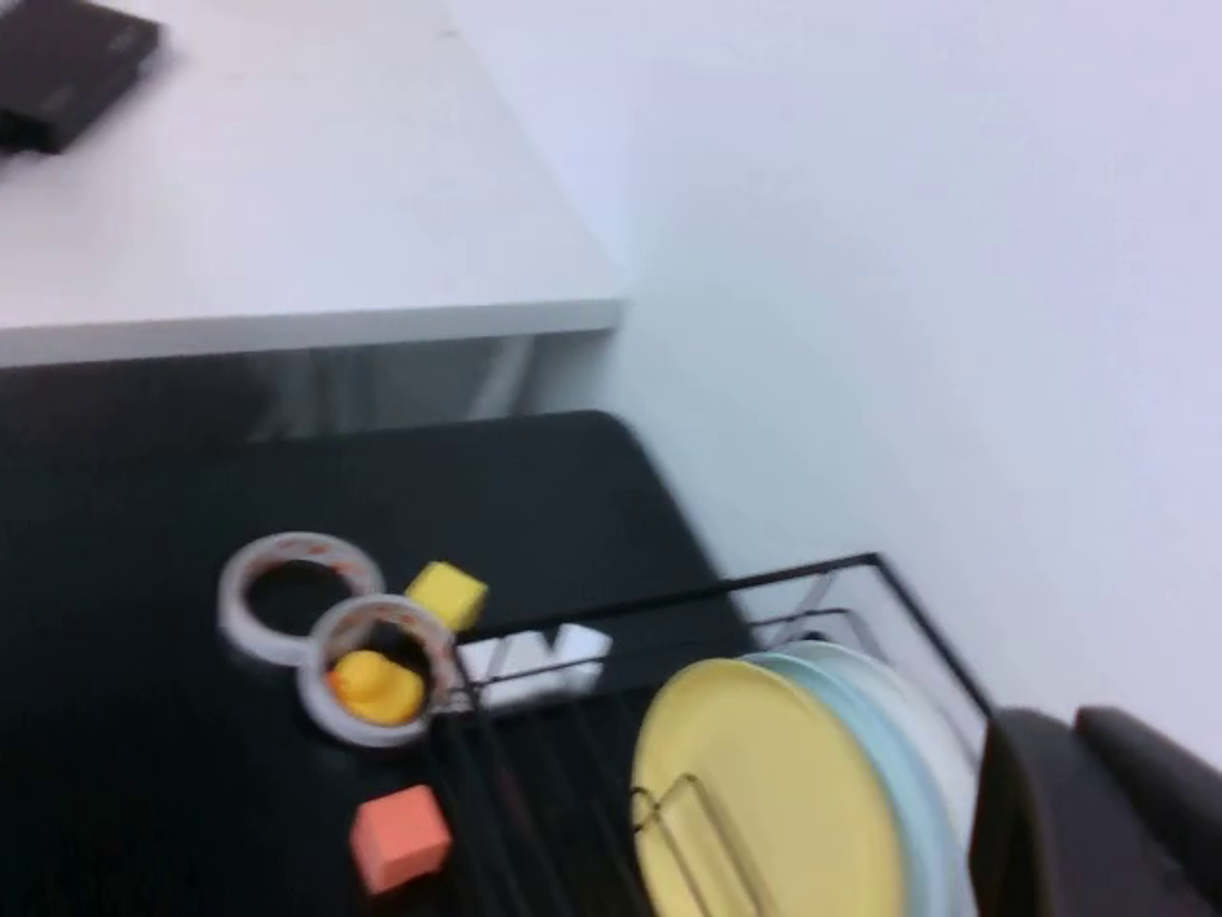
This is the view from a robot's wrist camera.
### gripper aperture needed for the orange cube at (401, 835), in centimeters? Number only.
5.1

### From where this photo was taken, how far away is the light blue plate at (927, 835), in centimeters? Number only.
52.9

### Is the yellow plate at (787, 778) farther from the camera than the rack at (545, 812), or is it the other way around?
rack

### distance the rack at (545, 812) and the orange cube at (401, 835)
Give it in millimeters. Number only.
92

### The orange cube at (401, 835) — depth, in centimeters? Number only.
61.9

